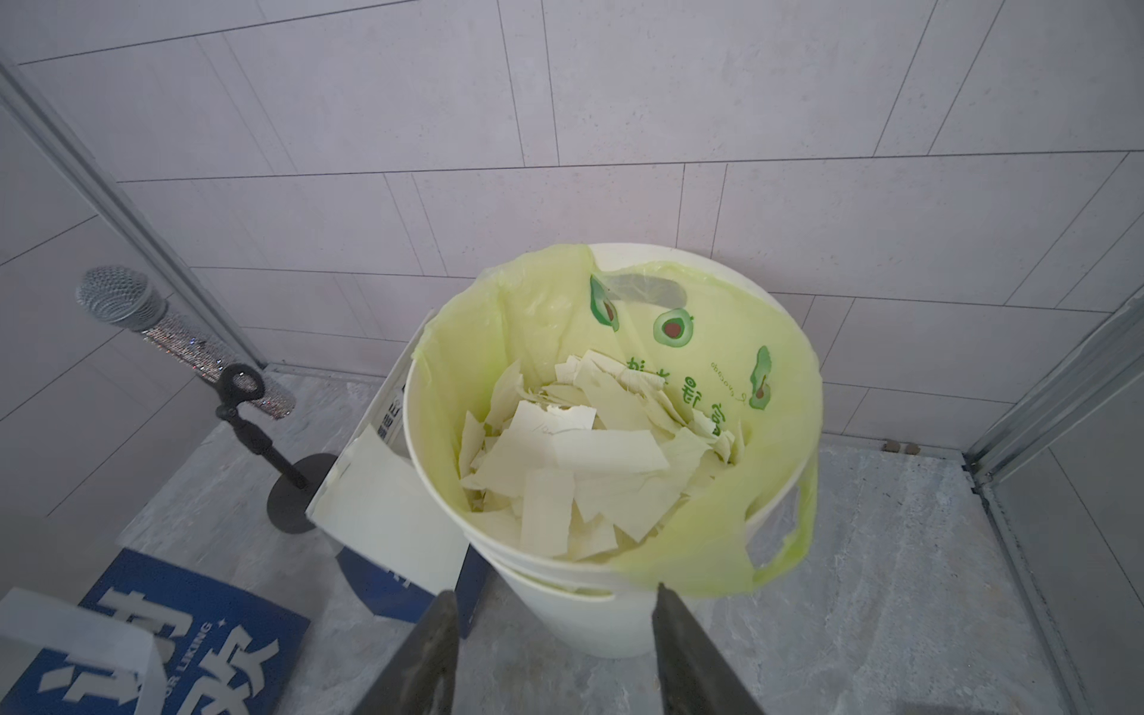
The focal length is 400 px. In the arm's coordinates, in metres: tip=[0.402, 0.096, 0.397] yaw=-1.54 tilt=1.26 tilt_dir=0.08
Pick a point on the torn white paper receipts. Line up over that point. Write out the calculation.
Torn white paper receipts: pixel (575, 471)
Going straight down, the gripper lands: below the image
Offset right in the image ≈ -0.009 m
Offset up in the image ≈ 0.144 m
Image right, in the arm's axes = (cos(yaw), sin(yaw)) = (cos(-1.54), sin(-1.54)) = (0.031, -1.000)
Image up, in the arm's axes = (-sin(yaw), cos(yaw)) = (1.000, 0.031)
Move = offset right × image right + offset up × image up = -0.009 × (0.031, -1.000) + 0.144 × (1.000, 0.031) = (0.144, 0.013) m
Goal = tip + move = (0.402, 0.096) + (0.144, 0.013) = (0.546, 0.109) m
Length of the move = √(0.144² + 0.013²) = 0.145 m
Lined up before the move (within 0.02 m)? 0.145 ≥ 0.02, so no
